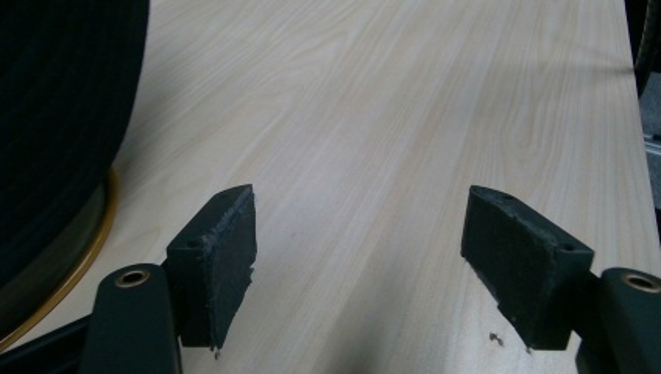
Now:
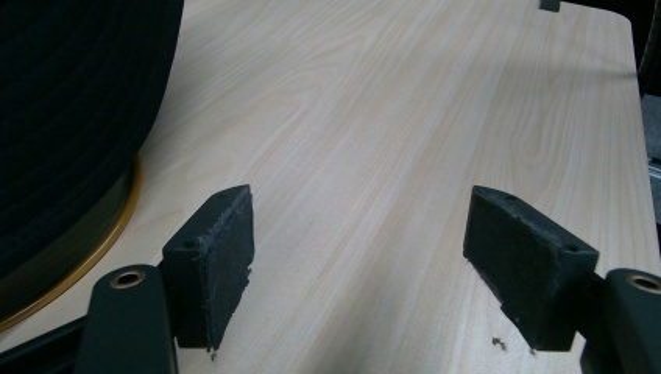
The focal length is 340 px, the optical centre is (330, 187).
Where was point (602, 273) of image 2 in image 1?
[597, 272]
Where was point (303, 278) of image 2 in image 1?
[286, 293]
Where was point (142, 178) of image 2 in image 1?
[117, 196]
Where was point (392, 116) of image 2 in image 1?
[376, 114]
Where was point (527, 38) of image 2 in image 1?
[515, 24]
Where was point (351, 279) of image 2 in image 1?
[337, 292]
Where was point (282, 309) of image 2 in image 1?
[265, 329]
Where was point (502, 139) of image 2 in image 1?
[492, 133]
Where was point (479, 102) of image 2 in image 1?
[467, 94]
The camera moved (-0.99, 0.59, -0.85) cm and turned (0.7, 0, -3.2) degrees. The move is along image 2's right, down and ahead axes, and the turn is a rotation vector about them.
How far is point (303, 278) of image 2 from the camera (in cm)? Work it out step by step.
In image 1: (286, 293)
Lens distortion: small
Corrected for the turn = (286, 293) rotated by (-0.7, 0, 3.2) degrees = (280, 295)
Shift in x = 280 - 303 = -23 px
Pixels from centre = 280 - 330 = -50 px
Depth = (focal length * move right - pixels from centre * move ahead) / shift = (340 * (-0.99) - (-50) * (-0.85)) / (-23) = (-336.6 - 42.5) / (-23) = -379.1 / (-23) = 16.5 cm
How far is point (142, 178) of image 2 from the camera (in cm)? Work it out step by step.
In image 1: (117, 196)
Lens distortion: small
Corrected for the turn = (117, 196) rotated by (-0.7, 0, 3.2) degrees = (117, 188)
Shift in x = 117 - 142 = -25 px
Pixels from centre = 117 - 330 = -213 px
Depth = (focal length * move right - pixels from centre * move ahead) / shift = (340 * (-0.99) - (-213) * (-0.85)) / (-25) = (-336.6 - 181.05) / (-25) = -517.65 / (-25) = 20.7 cm
